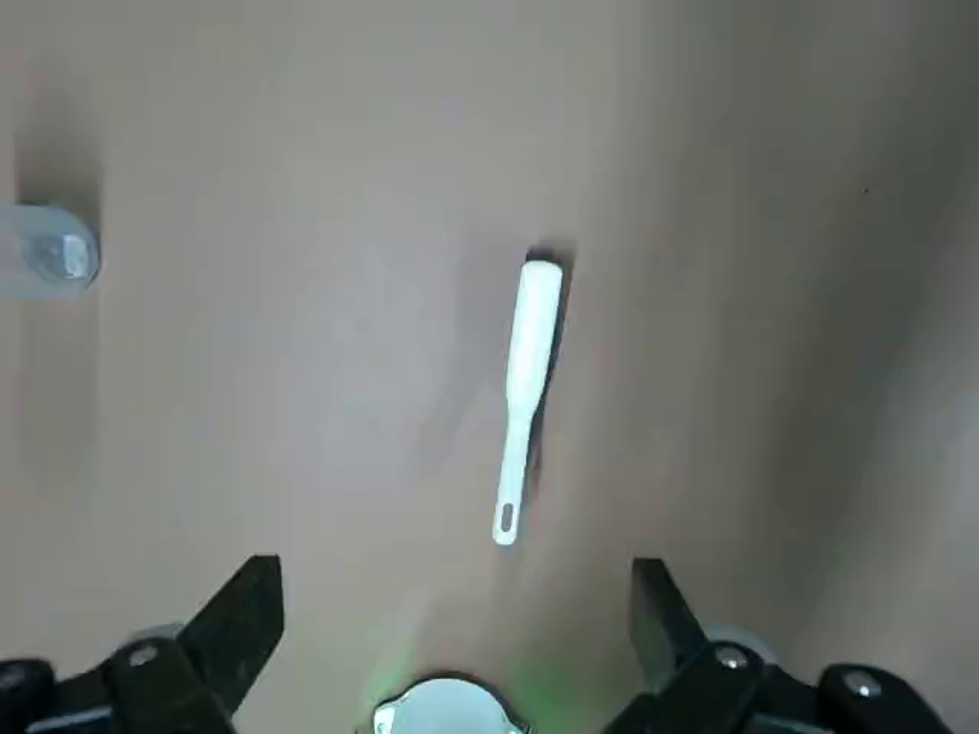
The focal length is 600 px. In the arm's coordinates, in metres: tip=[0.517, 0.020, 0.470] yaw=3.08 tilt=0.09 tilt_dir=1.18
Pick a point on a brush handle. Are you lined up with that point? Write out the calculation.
Brush handle: at (517, 427)
Going straight down, the gripper lands at: (504, 328)
Error right in the picture ≈ 0.014 m
Error up in the picture ≈ -0.091 m
Picture right, in the arm's axes = (cos(yaw), sin(yaw)) = (cos(3.08), sin(3.08)) = (-0.998, 0.062)
Picture up, in the arm's axes = (-sin(yaw), cos(yaw)) = (-0.062, -0.998)
Move = error right · picture right + error up · picture up = 0.014 · (-0.998, 0.062) + (-0.091) · (-0.062, -0.998) = (-0.008, 0.092) m
New position = tip + move = (0.517, 0.020) + (-0.008, 0.092) = (0.509, 0.112) m
Distance to move = √((-0.008)² + 0.092²) = 0.092 m
Lined up (within 0.02 m)? 0.092 ≥ 0.02, so no
